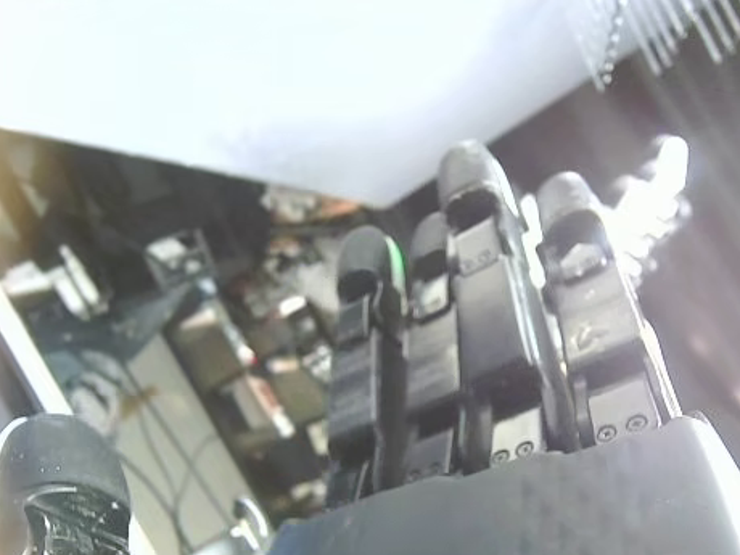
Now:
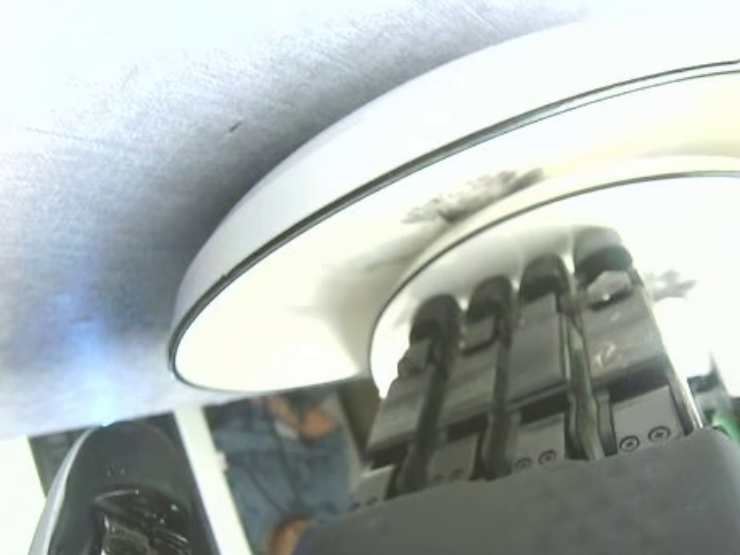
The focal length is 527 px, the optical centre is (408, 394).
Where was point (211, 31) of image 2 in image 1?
out of view
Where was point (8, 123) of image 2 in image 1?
out of view
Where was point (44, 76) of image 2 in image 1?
out of view
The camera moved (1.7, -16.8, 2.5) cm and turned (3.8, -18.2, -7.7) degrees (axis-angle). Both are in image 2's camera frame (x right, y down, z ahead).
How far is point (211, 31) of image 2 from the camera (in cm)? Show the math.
In image 1: out of view, so can't triangulate
Estimated depth: about 8.1 cm
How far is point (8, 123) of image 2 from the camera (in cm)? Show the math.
In image 1: out of view, so can't triangulate
Estimated depth: about 8.2 cm
